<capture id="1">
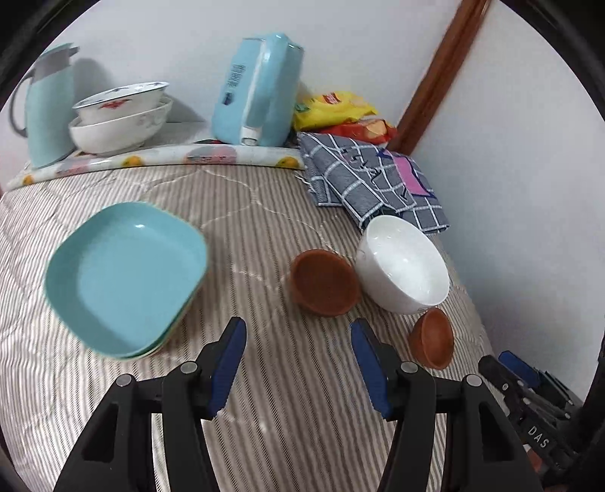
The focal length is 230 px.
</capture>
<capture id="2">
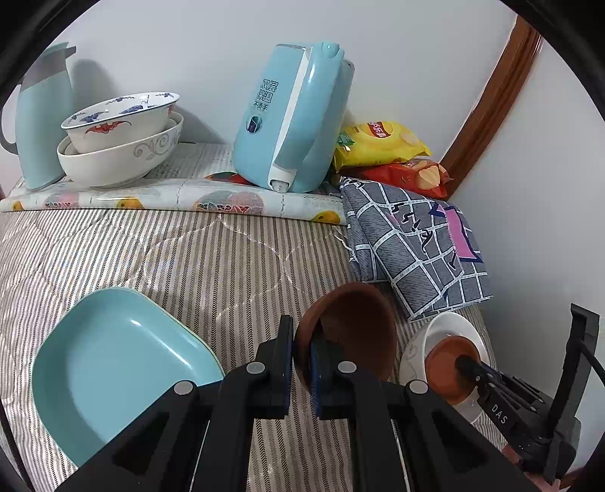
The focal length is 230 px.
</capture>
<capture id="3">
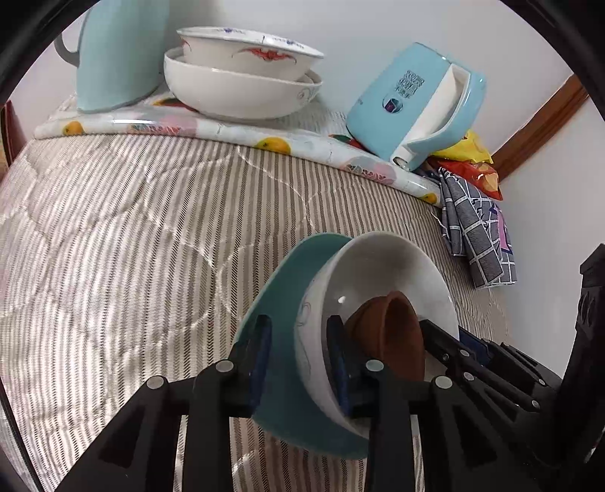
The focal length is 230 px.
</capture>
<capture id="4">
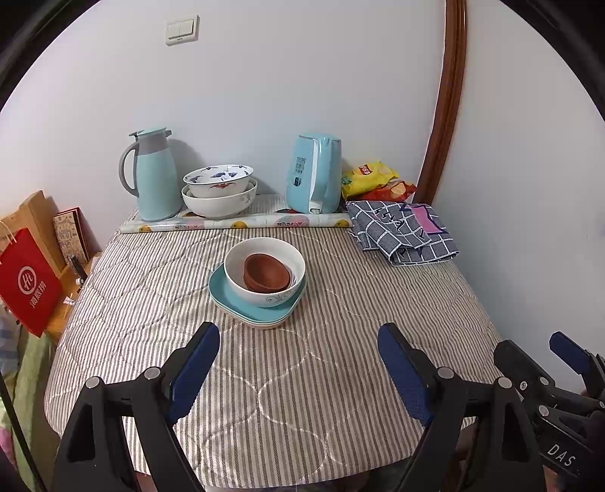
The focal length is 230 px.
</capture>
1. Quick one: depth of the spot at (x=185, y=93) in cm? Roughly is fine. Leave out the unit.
45
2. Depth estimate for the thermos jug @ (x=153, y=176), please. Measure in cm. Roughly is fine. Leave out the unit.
46
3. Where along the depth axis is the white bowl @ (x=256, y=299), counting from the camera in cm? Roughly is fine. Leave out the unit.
31
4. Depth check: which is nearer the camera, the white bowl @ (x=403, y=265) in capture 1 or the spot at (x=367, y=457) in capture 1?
spot at (x=367, y=457) in capture 1
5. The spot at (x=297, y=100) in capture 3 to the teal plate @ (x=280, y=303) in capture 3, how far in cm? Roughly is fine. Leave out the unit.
20
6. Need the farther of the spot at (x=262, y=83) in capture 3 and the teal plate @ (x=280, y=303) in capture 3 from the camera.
spot at (x=262, y=83) in capture 3
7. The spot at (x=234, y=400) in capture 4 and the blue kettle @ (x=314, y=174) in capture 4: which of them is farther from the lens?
blue kettle @ (x=314, y=174) in capture 4
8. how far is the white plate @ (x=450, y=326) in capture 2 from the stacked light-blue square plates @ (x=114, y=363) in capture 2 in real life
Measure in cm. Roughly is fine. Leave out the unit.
32
